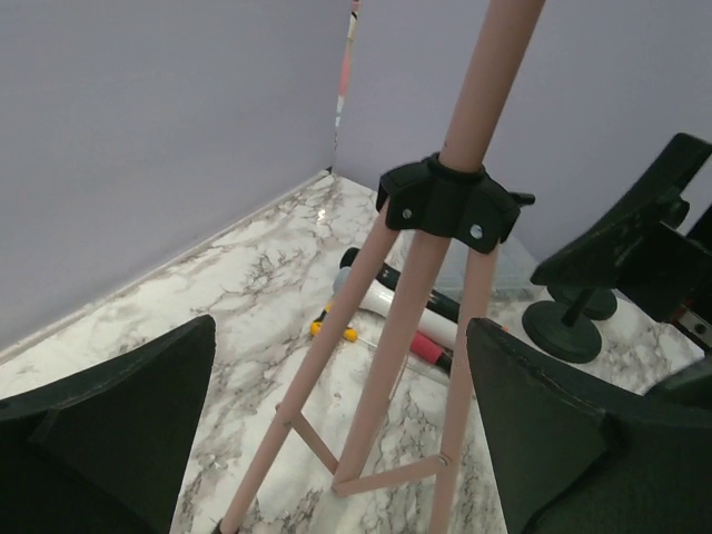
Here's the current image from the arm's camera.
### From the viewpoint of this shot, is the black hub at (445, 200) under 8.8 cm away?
no

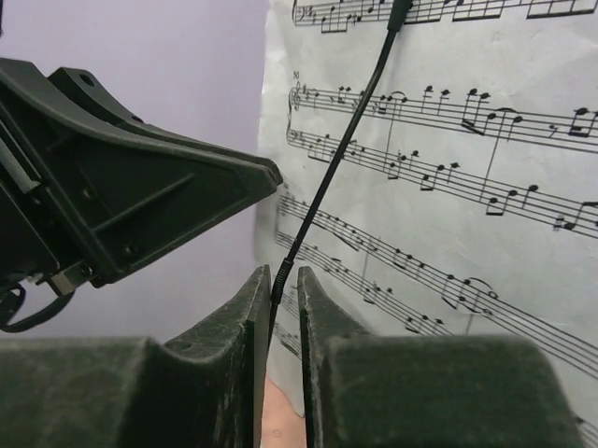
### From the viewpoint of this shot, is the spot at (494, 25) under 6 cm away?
no

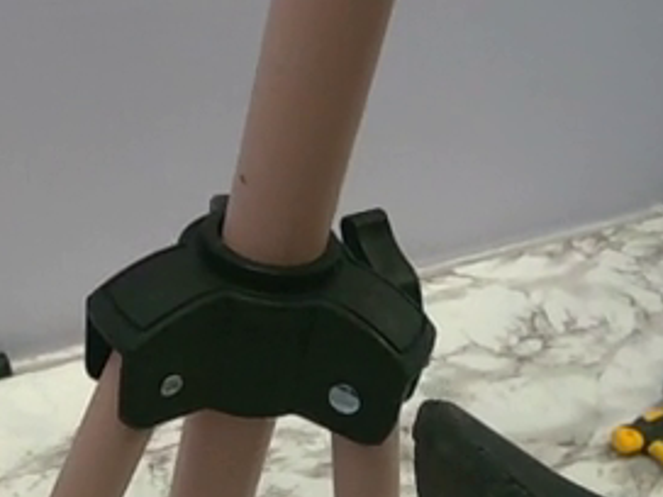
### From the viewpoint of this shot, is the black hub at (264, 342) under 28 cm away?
yes

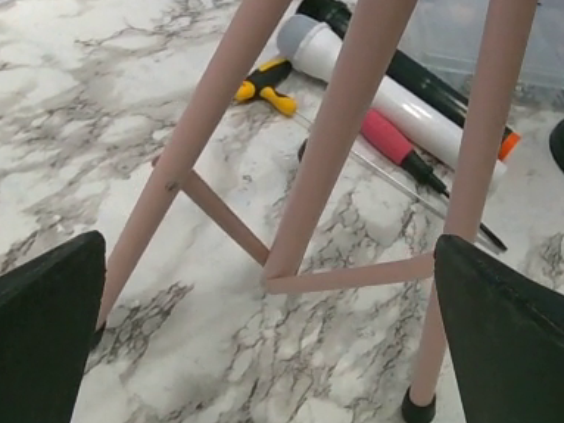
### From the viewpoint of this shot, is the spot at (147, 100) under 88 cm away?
yes

